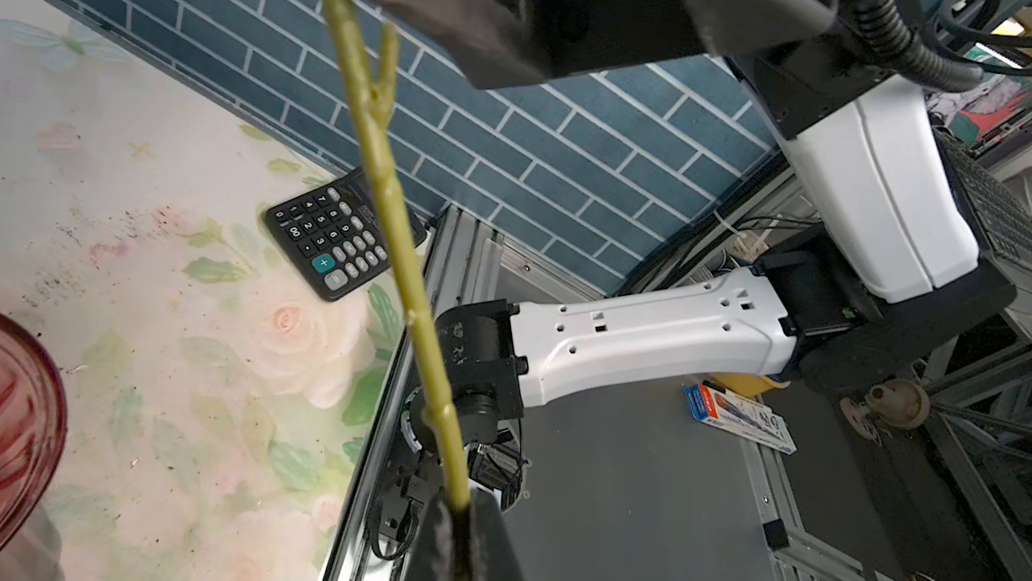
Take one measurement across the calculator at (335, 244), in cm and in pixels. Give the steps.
Physical size ≈ 12.0 cm
Edge pixels: (311, 190), (356, 288)
Apparent size = √((356 − 311)² + (288 − 190)²) = 108 px
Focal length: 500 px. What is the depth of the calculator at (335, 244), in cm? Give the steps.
Distance = focal length × physical size / apparent size = 500 × 12.0 / 108 = 55.6 cm
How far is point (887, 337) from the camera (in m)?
0.297
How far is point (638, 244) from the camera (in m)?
0.711
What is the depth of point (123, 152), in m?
0.500
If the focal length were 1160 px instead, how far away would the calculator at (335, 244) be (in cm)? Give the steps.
Distance = focal length × physical size / apparent size = 1160 × 12.0 / 108 = 128.9 cm
